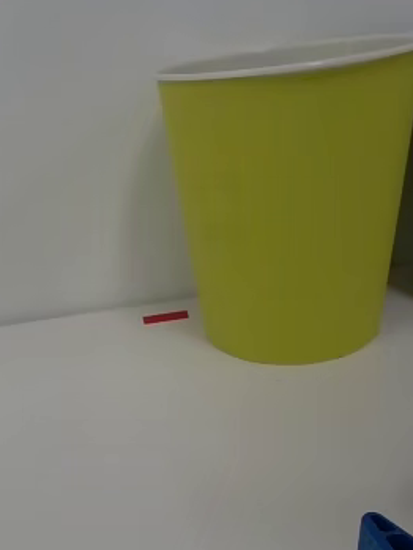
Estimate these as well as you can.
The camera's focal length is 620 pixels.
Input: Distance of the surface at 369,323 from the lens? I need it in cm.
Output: 53.3
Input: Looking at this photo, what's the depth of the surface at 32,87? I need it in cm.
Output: 57.7
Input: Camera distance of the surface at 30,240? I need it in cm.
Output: 62.6
